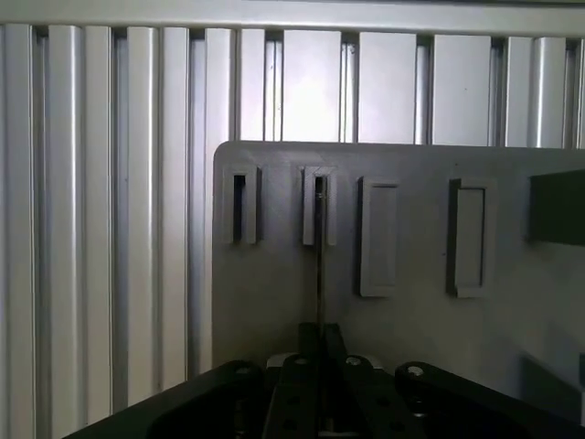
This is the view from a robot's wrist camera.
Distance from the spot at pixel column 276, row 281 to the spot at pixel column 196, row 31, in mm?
approximately 138 mm
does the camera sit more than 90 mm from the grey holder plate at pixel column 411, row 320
yep
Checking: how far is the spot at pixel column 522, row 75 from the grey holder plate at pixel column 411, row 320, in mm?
approximately 145 mm
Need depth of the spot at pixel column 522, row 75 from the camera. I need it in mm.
approximately 192 mm
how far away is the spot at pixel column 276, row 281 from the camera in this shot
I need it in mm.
approximately 185 mm
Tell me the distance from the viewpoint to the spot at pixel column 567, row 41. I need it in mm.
approximately 195 mm
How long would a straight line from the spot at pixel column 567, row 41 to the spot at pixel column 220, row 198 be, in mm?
approximately 207 mm
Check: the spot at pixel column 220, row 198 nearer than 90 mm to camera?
nope
